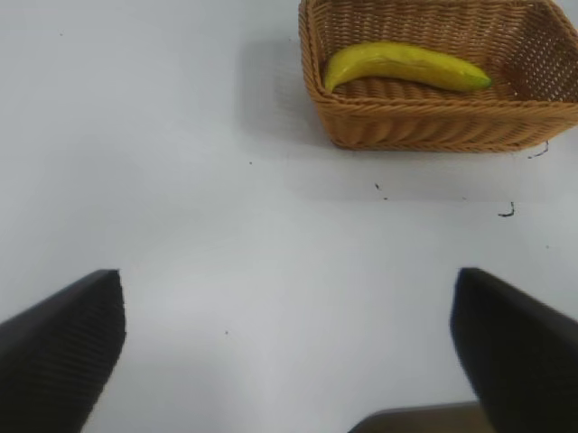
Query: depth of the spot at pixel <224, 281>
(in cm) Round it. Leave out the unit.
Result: 36
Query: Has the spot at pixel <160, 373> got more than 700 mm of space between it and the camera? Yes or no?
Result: no
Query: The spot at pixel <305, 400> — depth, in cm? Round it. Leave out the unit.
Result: 31
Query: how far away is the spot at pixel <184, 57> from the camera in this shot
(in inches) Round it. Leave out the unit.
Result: 21
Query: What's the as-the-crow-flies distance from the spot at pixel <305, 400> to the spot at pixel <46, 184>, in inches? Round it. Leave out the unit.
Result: 11
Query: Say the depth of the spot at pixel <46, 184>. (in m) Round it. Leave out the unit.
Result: 0.41
